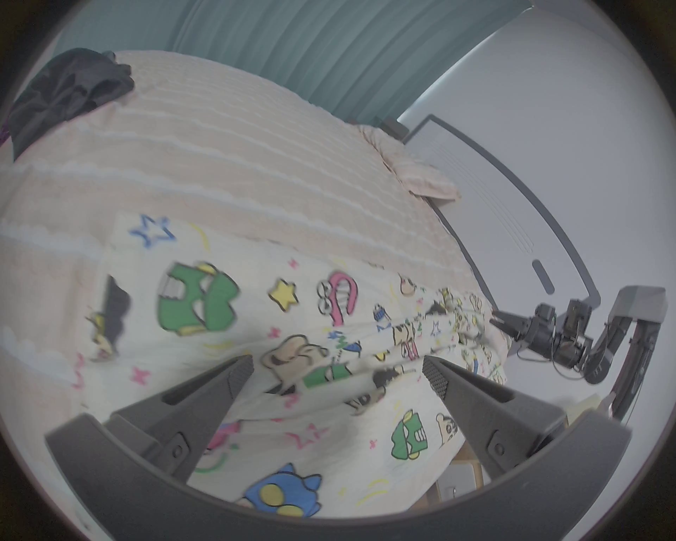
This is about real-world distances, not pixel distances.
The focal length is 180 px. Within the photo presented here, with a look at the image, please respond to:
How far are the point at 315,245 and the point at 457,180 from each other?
105.3 centimetres

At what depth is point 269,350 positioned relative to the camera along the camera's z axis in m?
0.108

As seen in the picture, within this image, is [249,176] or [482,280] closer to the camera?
[249,176]

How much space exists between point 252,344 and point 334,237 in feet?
0.492

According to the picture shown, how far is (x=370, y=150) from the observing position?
745 millimetres

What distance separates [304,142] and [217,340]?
1.309 feet

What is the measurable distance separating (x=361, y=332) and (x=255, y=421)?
107 millimetres

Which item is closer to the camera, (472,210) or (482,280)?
(482,280)

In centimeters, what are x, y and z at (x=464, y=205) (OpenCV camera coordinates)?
(66.2, -33.8, 80.1)

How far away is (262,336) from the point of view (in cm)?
11.0

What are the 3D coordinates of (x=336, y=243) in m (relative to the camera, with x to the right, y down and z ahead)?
(-0.001, -0.032, 0.212)

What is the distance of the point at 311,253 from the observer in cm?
17.8

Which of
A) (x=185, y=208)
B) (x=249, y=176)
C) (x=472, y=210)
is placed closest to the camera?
(x=185, y=208)

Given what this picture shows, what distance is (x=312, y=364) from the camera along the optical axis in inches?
4.69

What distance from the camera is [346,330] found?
15.2 centimetres

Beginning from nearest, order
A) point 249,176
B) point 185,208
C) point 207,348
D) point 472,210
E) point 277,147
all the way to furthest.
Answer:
1. point 207,348
2. point 185,208
3. point 249,176
4. point 277,147
5. point 472,210

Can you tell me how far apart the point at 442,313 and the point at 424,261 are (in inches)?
5.77

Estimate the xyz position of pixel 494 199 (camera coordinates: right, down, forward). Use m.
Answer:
(0.763, -0.347, 0.680)

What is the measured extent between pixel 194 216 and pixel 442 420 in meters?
0.308

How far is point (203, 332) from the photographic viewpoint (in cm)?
8.8

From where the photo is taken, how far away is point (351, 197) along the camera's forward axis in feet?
1.018

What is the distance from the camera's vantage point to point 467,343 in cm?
27.3

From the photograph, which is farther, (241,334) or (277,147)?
(277,147)
